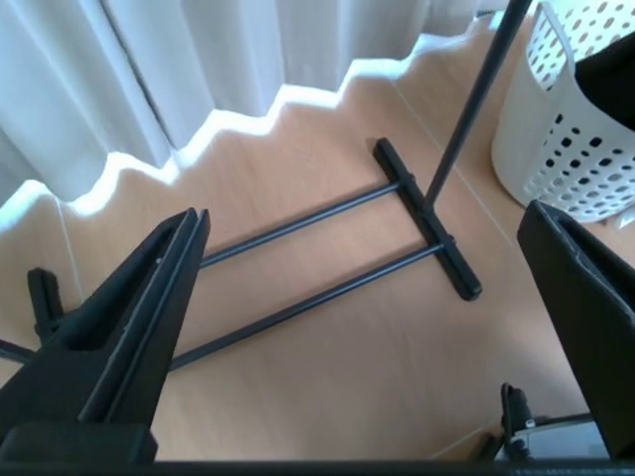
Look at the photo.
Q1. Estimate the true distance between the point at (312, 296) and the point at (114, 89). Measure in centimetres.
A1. Roughly 50 centimetres in a straight line.

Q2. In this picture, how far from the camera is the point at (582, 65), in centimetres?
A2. Roughly 61 centimetres from the viewpoint.

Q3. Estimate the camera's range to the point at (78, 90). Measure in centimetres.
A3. That's 78 centimetres.

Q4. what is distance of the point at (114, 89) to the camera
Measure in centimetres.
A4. Its depth is about 75 centimetres.

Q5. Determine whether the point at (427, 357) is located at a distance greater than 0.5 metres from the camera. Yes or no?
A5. Yes.

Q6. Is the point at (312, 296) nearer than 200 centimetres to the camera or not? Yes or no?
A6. Yes.

